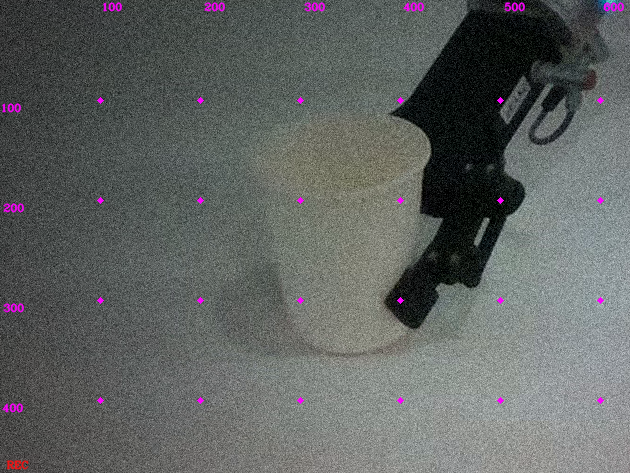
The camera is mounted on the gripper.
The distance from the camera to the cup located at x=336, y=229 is 16.9in.
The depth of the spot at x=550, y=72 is 18.8in.
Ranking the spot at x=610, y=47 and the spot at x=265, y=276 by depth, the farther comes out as the spot at x=610, y=47.
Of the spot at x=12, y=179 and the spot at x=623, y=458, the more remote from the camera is the spot at x=12, y=179.
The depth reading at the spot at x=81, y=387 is 18.1in.
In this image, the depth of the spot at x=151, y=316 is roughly 19.7in.
